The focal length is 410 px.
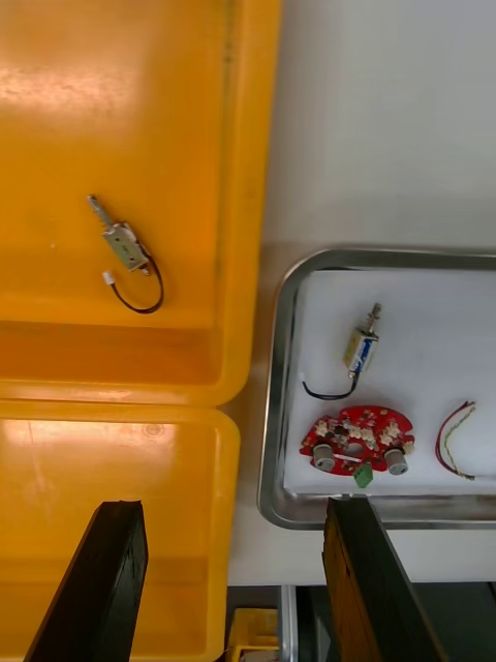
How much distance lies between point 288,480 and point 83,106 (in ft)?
1.08

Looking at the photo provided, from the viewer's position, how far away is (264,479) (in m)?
0.34

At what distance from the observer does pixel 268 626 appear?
5.420ft

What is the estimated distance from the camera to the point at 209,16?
21.9cm

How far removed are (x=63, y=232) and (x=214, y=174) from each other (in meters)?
0.11

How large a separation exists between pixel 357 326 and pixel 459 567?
0.34 meters

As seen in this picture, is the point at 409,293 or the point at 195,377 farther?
the point at 409,293

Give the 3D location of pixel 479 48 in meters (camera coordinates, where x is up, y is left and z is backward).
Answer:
(0.157, -0.139, -0.231)

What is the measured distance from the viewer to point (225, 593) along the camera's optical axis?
0.34 meters

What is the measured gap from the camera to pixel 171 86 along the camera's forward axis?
0.23 metres

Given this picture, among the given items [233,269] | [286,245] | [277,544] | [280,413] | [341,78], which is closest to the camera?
[233,269]

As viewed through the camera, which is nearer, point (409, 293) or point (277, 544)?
point (409, 293)

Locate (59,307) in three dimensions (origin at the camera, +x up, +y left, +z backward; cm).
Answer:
(1.0, 12.8, -29.1)

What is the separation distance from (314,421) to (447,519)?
161 mm

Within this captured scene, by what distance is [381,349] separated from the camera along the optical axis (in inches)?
12.27

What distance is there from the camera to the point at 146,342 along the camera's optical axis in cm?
28.7

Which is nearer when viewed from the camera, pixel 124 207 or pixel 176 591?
pixel 124 207

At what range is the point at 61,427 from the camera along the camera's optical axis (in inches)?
13.27

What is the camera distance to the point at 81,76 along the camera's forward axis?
22.9cm

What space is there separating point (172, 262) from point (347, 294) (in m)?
0.13

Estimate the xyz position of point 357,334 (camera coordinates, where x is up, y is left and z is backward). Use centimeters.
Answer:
(-1.0, -8.7, -29.7)

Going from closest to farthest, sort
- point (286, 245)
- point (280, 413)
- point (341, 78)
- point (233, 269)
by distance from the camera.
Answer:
1. point (233, 269)
2. point (341, 78)
3. point (286, 245)
4. point (280, 413)

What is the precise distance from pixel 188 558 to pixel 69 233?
342 millimetres
